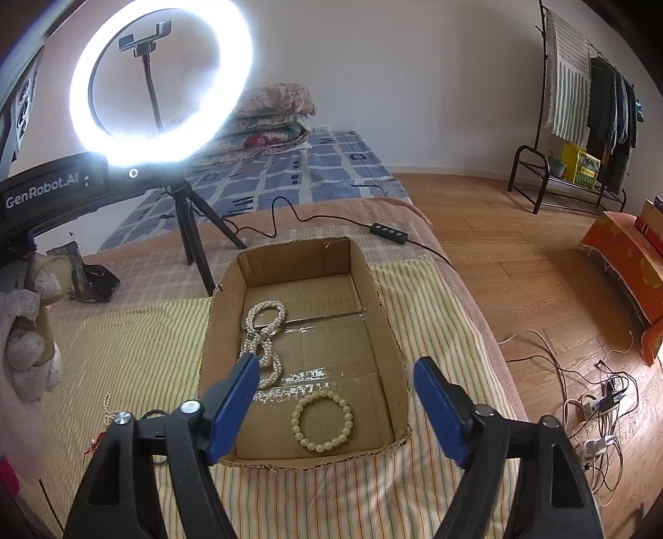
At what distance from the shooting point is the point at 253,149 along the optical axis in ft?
3.141

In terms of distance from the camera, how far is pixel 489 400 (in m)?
0.218

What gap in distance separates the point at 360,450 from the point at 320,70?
1.647 m

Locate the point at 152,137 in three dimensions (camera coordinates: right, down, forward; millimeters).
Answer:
(-235, -195, 223)

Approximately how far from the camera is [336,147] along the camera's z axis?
101.4 centimetres

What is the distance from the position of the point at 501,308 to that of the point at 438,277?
55.1 centimetres

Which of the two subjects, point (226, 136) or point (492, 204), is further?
point (492, 204)

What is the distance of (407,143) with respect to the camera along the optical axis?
141.4cm

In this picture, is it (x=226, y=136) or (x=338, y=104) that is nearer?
(x=226, y=136)

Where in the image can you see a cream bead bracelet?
(322, 420)

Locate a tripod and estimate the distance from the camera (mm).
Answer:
(190, 232), 326 mm

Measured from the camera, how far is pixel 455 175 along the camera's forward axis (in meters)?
1.547

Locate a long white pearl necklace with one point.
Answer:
(265, 332)

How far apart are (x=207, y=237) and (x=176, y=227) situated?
0.566 ft

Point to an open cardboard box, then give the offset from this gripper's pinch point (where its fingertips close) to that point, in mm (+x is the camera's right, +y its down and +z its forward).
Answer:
(385, 328), offset (48, 2, 110)

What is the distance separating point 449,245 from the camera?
96.6cm

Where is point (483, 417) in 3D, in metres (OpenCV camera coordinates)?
(0.047, 0.041, 0.063)

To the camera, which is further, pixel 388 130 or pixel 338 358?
pixel 388 130

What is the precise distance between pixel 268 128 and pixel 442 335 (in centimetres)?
104.6

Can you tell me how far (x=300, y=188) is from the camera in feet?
2.206

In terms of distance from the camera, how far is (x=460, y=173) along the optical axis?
1551 mm
